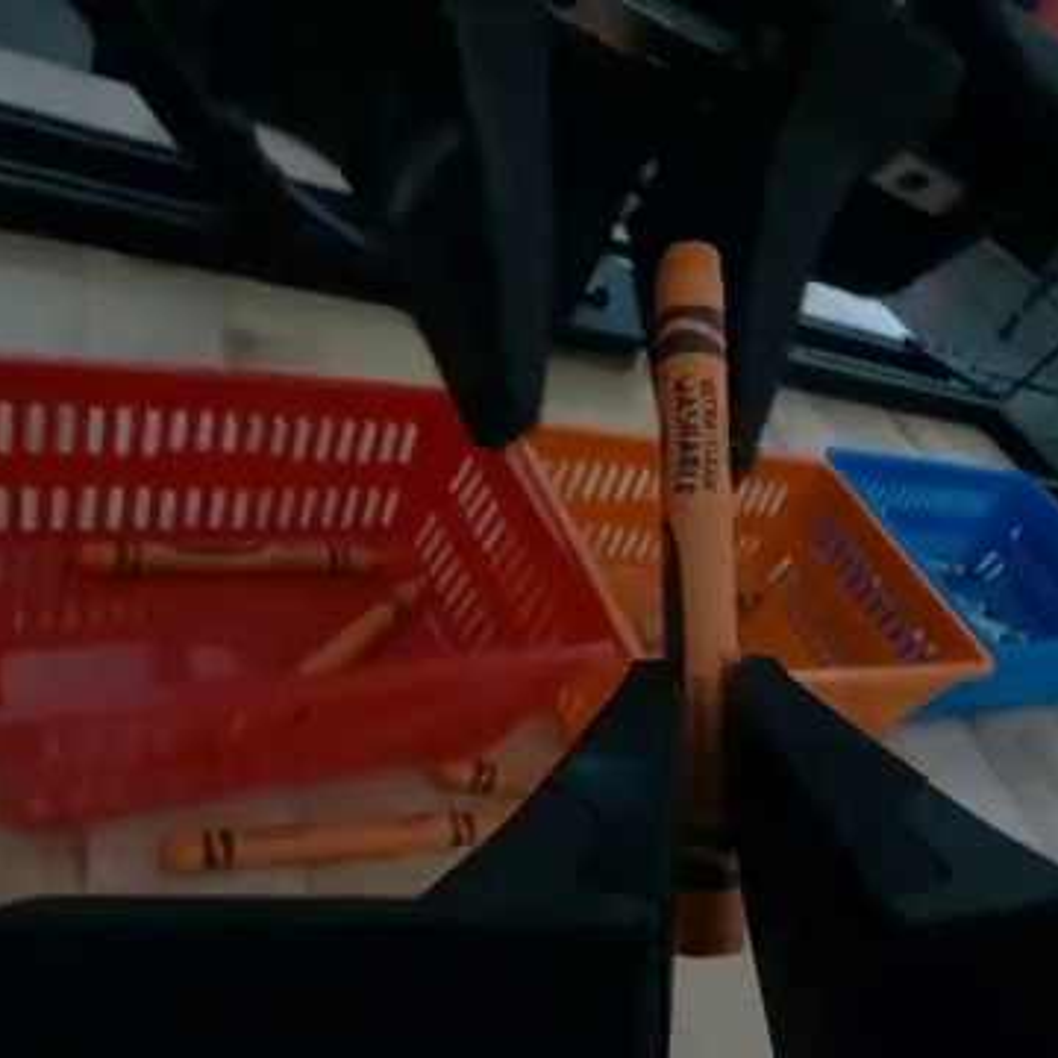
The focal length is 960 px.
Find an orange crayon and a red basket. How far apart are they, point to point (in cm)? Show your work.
Orange crayon: at (107, 556), depth ≈ 26.2 cm
Red basket: at (218, 442), depth ≈ 27.5 cm
Offset in the image plane ≈ 4.2 cm
Depth offset = 27.5 − 26.2 = 1.3 cm
Straight-line distance = √(offset in the image plane² + depth offset²) = √(4.2² + 1.3²) = 4.4 cm
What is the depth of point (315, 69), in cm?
14.4
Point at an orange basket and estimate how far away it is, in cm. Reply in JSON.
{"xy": [844, 612], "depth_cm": 37.6}
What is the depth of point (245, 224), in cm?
40.8
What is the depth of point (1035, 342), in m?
4.202
